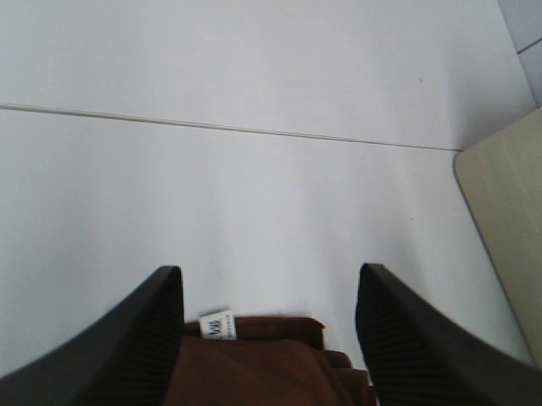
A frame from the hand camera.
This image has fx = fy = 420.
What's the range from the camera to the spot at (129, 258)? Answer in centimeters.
30
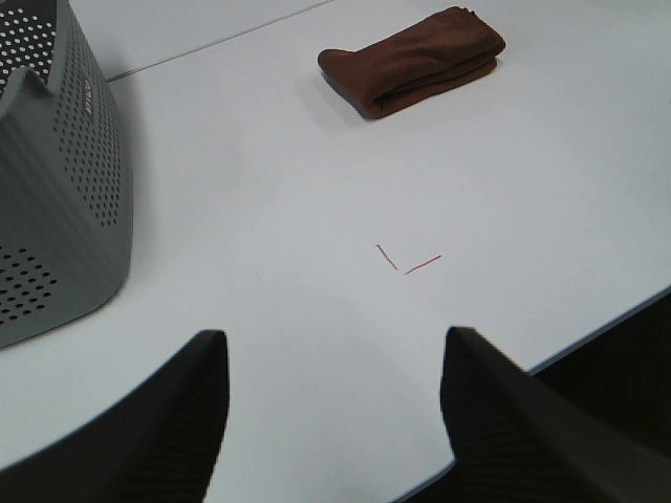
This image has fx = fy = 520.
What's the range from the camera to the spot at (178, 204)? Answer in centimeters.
51
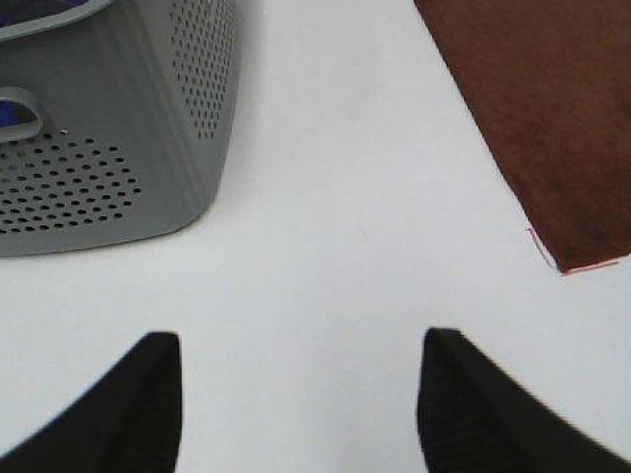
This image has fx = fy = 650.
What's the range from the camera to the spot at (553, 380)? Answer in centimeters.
37
